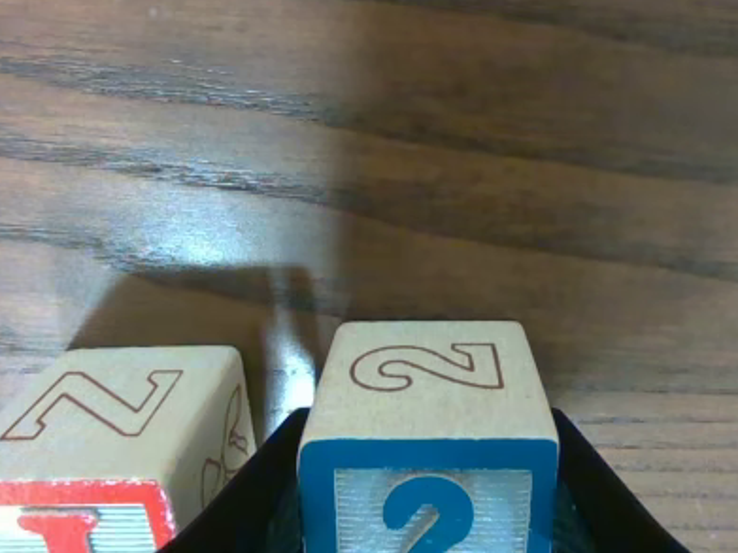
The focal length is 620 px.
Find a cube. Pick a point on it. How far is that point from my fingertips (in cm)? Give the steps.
Where the fingertips would meet: at (415, 442), depth ≈ 9.5 cm
Cube: at (427, 461), depth ≈ 7.0 cm
Forward = object depth - fingertip depth = 7.0 - 9.5 = -2.5 cm
Right of the fingertips ≈ 0.2 cm
Down from the fingertips ≈ -0.7 cm
Distance = √(forward² + right² + down²) = √((-2.5)² + 0.2² + (-0.7)²) = 2.6 cm
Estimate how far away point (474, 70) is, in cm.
8.6
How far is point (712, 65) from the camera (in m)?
0.085
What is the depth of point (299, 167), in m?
0.091
